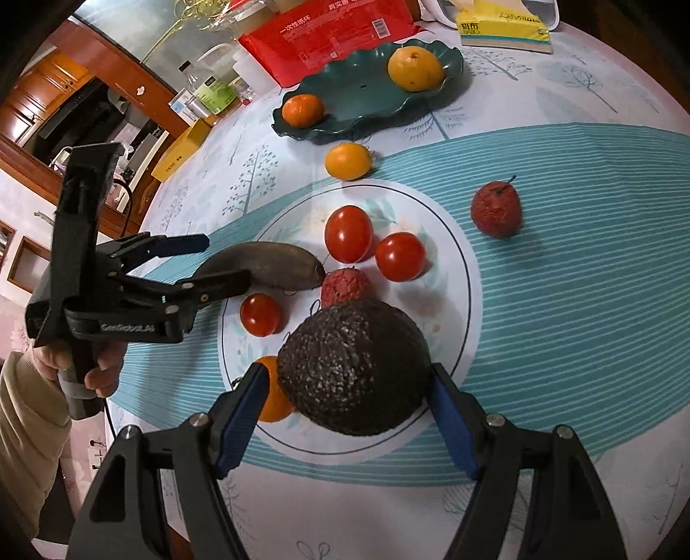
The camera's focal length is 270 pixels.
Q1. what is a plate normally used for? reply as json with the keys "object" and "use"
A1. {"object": "plate", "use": "holding or serving food"}

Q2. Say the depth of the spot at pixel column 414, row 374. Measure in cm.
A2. 9.6

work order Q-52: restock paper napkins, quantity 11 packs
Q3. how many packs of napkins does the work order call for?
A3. 11 packs

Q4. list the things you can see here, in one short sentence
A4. there are two black grippers, an avocado, small red tomatoes, orange citrus fruits, reddish lychees, a plate, a green dish, a red packet and some bottles on or around a table.

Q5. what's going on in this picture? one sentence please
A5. a gripper is holding a dark, bumpy fruit over a plate on a dining table, while a hand holds a second gripper off to the left.

